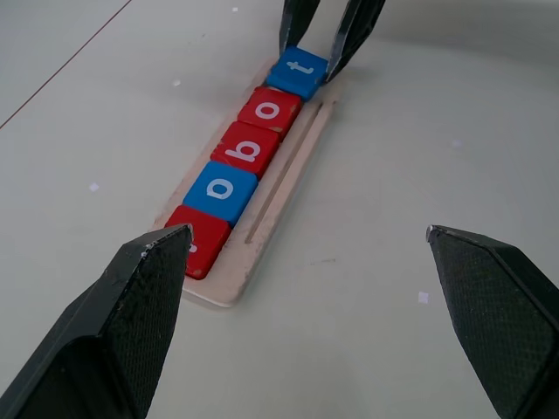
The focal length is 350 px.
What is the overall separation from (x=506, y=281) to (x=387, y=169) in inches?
5.05

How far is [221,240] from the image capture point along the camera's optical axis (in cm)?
16.7

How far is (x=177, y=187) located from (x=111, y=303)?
0.140 metres

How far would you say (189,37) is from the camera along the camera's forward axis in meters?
0.262

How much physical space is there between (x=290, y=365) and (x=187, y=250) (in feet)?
0.257

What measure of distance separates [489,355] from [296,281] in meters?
0.096

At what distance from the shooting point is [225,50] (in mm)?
251

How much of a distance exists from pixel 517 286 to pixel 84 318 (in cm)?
7.9

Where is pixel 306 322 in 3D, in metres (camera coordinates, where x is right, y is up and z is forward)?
(0.012, -0.050, 0.153)

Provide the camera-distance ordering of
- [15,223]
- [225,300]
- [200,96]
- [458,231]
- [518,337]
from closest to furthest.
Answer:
1. [518,337]
2. [458,231]
3. [225,300]
4. [15,223]
5. [200,96]

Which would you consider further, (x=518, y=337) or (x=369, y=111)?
(x=369, y=111)

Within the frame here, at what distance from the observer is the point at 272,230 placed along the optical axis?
0.574 ft

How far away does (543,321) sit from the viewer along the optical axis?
0.059 m

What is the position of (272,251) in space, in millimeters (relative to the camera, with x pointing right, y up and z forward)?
(-4, -20, 171)

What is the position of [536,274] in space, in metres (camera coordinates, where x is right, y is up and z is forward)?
(0.050, -0.013, 0.067)

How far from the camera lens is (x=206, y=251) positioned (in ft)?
0.536

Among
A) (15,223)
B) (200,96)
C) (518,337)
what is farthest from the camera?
(200,96)

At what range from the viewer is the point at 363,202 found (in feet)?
0.594

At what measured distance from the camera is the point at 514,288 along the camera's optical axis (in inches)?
2.57

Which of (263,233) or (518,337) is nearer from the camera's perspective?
(518,337)

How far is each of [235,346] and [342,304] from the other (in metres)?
0.051

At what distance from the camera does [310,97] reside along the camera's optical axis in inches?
8.39

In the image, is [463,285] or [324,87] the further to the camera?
[324,87]
